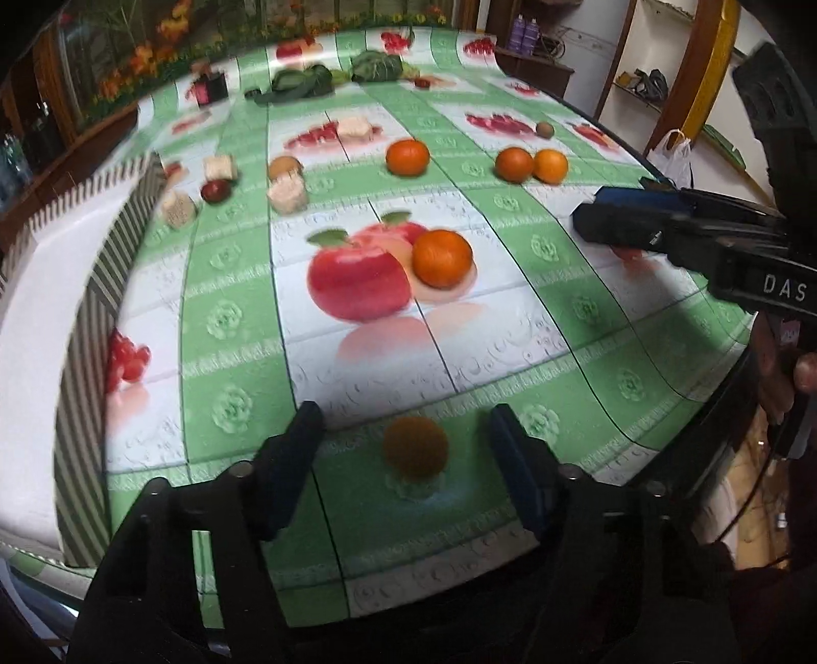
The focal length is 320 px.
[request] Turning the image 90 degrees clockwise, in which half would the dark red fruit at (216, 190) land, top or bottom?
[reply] Top
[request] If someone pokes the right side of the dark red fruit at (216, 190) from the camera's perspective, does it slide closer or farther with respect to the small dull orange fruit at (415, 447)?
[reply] Farther
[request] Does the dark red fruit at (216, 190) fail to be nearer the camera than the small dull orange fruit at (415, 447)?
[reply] Yes
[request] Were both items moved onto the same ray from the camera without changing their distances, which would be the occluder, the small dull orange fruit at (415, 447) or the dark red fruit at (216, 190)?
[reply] The small dull orange fruit
